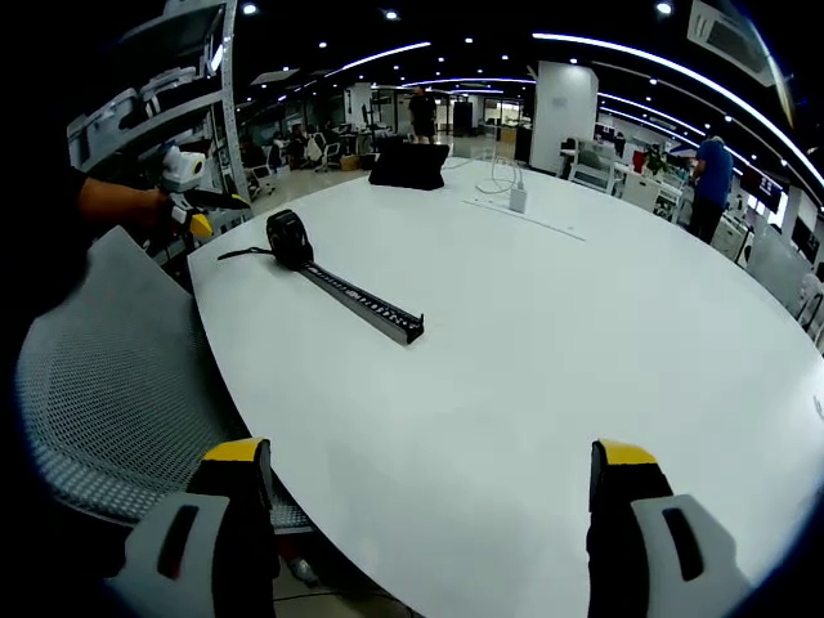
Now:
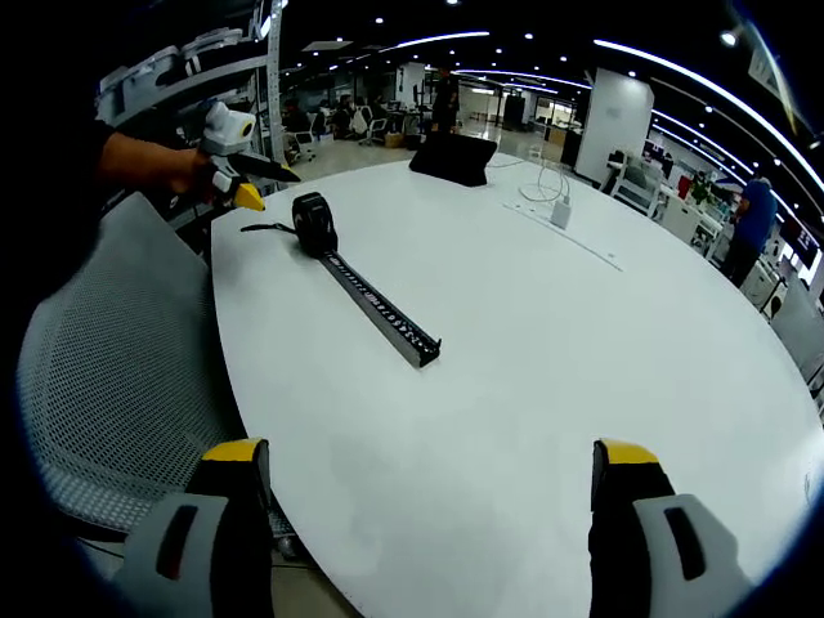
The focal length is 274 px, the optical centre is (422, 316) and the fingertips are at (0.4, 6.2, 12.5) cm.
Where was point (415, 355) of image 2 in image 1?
[402, 333]
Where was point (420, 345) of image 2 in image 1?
[404, 324]
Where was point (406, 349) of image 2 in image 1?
[391, 330]
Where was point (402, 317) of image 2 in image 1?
[384, 304]
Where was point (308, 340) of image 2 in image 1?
[298, 340]
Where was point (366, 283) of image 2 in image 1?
[345, 283]
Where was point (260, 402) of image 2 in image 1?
[259, 402]
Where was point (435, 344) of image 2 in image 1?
[419, 320]
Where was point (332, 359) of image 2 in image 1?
[324, 352]
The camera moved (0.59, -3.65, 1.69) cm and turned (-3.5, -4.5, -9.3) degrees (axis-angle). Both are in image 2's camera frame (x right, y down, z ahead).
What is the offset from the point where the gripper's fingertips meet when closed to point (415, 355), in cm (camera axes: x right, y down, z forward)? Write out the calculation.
Match in image 1: (402, 333)
Lens distortion: small
With the camera's turn undone = (402, 333) rotated by (3.5, 4.5, 9.3) degrees = (422, 315)
Disparity in y = 315 - 355 = -40 px
Pixels from centre = 315 - 316 = -1 px
Depth = (focal length × move down - pixels from centre × move ahead) / disparity = (274 × (-3.65) - (-1) × 1.69) / (-40) = (-1000.1 - (-1.69)) / (-40) = -998.41 / (-40) = 25.0 cm
Right of the camera = (x - centre x) × depth / focal length = (415 - 422) × 25.0 / 274 = -0.6 cm
Down from the camera = (y - centre y) × depth / focal length = (355 - 316) × 25.0 / 274 = 3.6 cm
Offset = (right, down, depth) - fingertips = (-0.6, 3.6, 25.0) - (0.4, 6.2, 12.5) = (-1.0, -2.6, 12.5) cm
If I closed now, would that point be between the fingertips? no
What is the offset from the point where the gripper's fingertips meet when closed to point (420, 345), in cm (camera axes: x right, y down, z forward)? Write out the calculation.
Match in image 1: (404, 324)
Lens distortion: small
With the camera's turn undone = (404, 324) rotated by (3.5, 4.5, 9.3) degrees = (426, 306)
Disparity in y = 306 - 345 = -39 px
Pixels from centre = 306 - 316 = -10 px
Depth = (focal length × move down - pixels from centre × move ahead) / disparity = (274 × (-3.65) - (-10) × 1.69) / (-39) = (-1000.1 - (-16.9)) / (-39) = -983.2 / (-39) = 25.2 cm
Right of the camera = (x - centre x) × depth / focal length = (420 - 422) × 25.2 / 274 = -0.2 cm
Down from the camera = (y - centre y) × depth / focal length = (345 - 316) × 25.2 / 274 = 2.7 cm
Offset = (right, down, depth) - fingertips = (-0.2, 2.7, 25.2) - (0.4, 6.2, 12.5) = (-0.6, -3.5, 12.7) cm
If I closed now, would that point be between the fingertips? no
